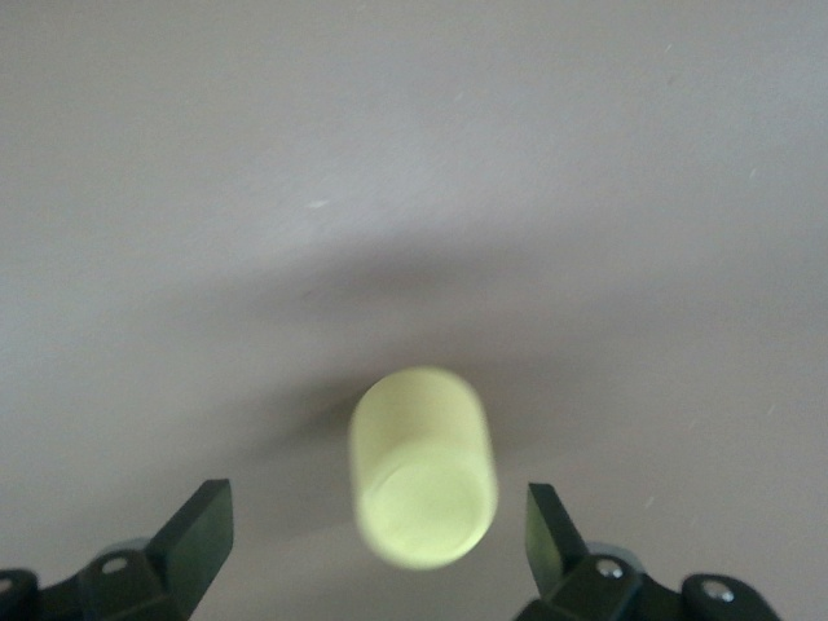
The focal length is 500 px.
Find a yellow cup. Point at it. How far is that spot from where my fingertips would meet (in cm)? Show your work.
Where the fingertips would meet: at (384, 494), depth ~ 16.4 cm
Yellow cup: at (423, 478), depth ~ 20.2 cm
Ahead = object depth - fingertip depth = 20.2 - 16.4 = 3.8 cm
Right of the fingertips ~ 1.3 cm
Down from the fingertips ~ 0.7 cm
Straight-line distance = sqrt(ahead**2 + right**2 + down**2) = sqrt(3.8**2 + 1.3**2 + 0.7**2) = 4.1 cm
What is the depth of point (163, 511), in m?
0.288
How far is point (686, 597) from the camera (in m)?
0.097
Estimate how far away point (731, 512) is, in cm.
30.7
